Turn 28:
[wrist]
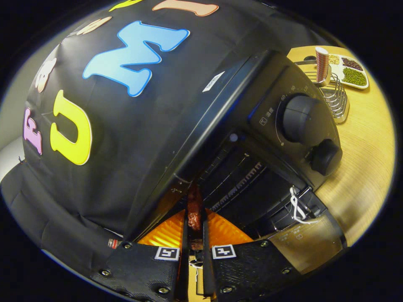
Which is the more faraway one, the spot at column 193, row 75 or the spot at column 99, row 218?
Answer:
the spot at column 99, row 218
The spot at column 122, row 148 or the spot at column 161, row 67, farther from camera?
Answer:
the spot at column 122, row 148
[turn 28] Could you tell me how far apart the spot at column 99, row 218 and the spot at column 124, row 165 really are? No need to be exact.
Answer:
42 cm
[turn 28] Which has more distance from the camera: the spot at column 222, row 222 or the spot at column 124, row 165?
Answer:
the spot at column 124, row 165
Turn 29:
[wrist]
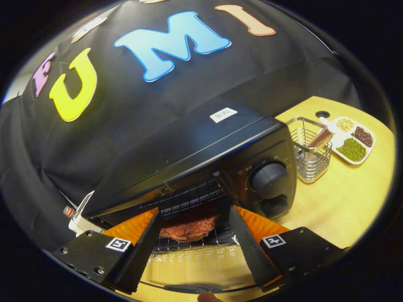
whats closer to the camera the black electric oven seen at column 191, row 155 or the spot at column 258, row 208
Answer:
the black electric oven seen at column 191, row 155
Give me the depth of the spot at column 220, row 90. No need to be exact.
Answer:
38 cm
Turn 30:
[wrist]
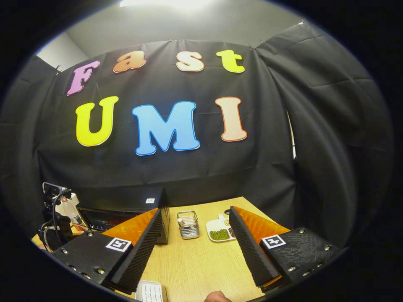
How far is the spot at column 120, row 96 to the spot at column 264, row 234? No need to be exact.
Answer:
85 cm
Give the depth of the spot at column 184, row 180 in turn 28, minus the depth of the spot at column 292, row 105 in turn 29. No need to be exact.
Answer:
-32 cm
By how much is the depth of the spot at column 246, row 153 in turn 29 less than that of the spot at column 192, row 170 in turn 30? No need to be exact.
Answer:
59 cm
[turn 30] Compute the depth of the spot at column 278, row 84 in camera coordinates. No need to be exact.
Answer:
71 cm
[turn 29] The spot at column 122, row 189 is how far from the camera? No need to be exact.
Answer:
14 cm
